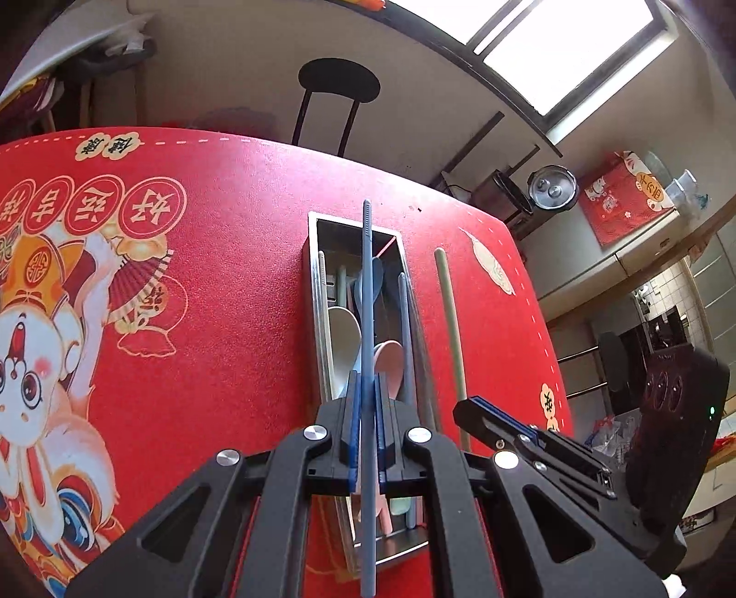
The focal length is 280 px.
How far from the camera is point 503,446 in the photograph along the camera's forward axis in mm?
124

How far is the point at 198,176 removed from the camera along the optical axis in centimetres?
23.5

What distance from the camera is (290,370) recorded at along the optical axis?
0.680ft

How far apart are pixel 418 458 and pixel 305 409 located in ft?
0.466

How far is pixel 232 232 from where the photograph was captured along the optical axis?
0.231 metres

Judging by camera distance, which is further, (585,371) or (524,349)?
(585,371)

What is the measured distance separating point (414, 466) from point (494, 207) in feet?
4.009

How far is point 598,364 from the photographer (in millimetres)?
2205

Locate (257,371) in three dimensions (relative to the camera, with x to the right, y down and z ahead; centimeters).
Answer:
(-8.0, 4.8, 19.5)

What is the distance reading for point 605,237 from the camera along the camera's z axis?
1102 mm

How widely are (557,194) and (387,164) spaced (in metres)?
0.839

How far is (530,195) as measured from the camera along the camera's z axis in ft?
3.779

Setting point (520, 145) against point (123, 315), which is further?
point (520, 145)

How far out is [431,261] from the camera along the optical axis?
34.7 cm

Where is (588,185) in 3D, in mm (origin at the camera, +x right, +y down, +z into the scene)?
(1317, -715, 1174)

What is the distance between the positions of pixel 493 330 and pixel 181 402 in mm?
359

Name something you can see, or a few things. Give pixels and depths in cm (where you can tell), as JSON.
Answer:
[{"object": "steel utensil tray", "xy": [313, 285], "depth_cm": 20.3}, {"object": "green chopstick", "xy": [451, 322]}, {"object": "blue chopstick", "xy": [367, 295], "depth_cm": 14.4}]

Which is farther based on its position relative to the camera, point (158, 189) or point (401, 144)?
point (401, 144)
